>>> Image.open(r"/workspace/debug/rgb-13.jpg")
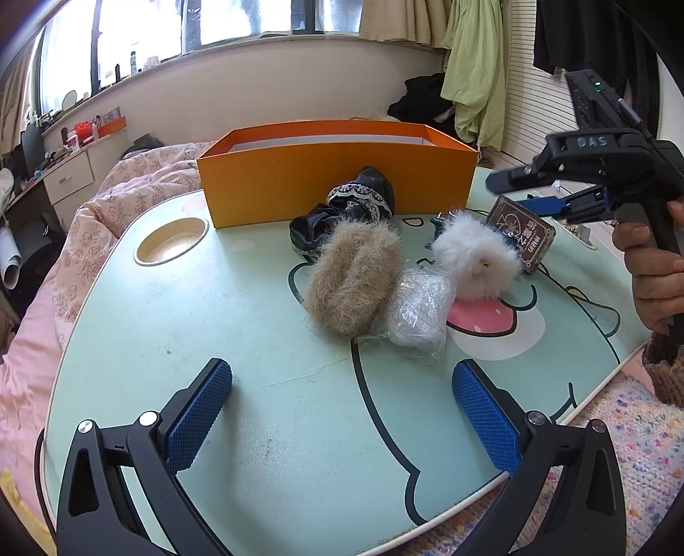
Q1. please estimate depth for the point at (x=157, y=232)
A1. 8.7 in

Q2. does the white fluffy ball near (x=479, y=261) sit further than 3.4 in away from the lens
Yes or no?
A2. yes

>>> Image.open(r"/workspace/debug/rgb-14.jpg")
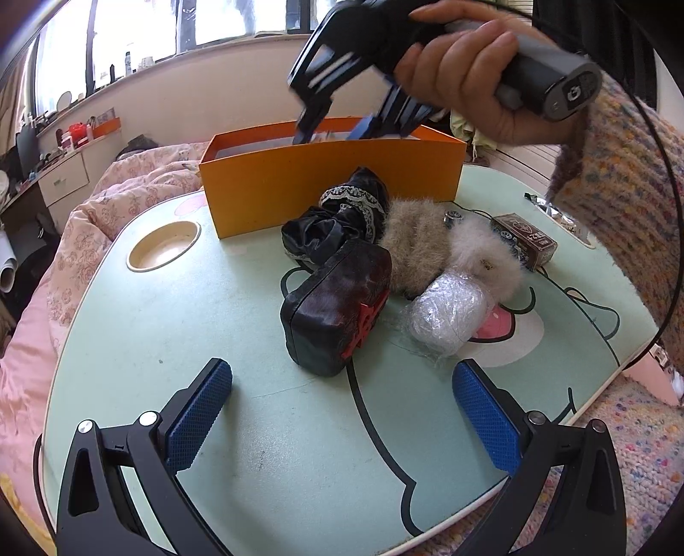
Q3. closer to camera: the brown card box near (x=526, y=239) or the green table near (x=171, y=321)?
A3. the green table

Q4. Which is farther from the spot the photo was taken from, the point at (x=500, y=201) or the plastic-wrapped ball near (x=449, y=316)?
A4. the point at (x=500, y=201)

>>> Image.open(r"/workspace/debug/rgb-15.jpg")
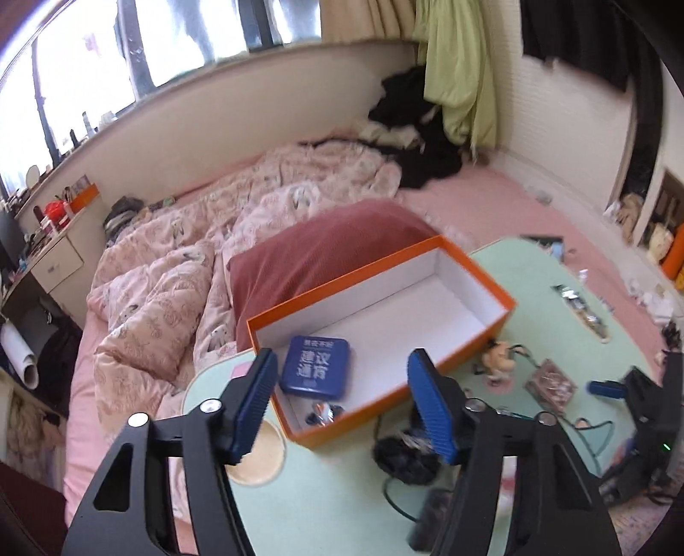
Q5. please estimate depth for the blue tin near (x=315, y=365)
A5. 10.2 in

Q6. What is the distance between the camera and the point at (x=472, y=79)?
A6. 26.6 in

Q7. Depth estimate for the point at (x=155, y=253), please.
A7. 25.3 in

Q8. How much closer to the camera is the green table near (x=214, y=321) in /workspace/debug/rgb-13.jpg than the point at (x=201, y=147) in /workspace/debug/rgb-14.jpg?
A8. 24.0 in

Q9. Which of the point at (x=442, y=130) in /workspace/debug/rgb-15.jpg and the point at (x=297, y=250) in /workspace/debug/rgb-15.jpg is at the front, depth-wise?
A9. the point at (x=297, y=250) in /workspace/debug/rgb-15.jpg

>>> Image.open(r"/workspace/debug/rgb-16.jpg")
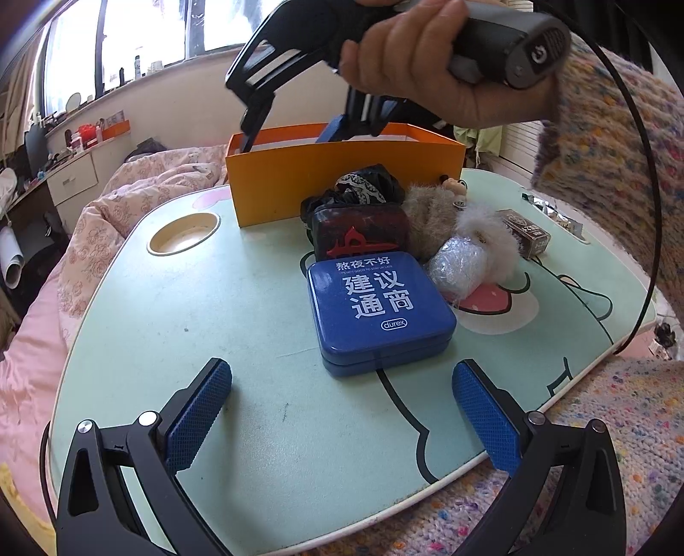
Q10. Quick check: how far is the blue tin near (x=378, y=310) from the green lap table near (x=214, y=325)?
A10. 3.7 in

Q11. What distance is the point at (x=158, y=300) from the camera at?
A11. 6.0 in

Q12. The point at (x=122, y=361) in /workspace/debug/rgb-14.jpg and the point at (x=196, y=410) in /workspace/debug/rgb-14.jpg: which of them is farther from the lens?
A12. the point at (x=122, y=361) in /workspace/debug/rgb-14.jpg

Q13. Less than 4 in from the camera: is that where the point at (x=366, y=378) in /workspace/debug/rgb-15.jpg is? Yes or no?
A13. no

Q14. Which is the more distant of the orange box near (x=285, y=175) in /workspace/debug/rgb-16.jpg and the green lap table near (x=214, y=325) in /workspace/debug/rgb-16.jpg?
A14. the orange box

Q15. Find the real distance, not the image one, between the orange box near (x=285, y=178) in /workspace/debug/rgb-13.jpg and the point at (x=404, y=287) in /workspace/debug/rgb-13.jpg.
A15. 5.1 in

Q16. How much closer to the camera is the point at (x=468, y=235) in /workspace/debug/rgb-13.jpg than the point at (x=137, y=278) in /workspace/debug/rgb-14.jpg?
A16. 1.3 in

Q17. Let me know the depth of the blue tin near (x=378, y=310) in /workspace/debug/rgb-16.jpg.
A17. 4.7 in

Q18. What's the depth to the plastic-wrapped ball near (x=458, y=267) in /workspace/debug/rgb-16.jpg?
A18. 5.4 in

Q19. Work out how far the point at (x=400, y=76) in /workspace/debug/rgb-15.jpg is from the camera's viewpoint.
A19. 39.7 in

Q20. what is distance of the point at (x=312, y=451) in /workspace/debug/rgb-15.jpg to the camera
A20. 8.6 in

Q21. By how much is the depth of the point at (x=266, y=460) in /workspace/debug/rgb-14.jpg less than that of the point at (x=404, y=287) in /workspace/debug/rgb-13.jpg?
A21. 1.3 in

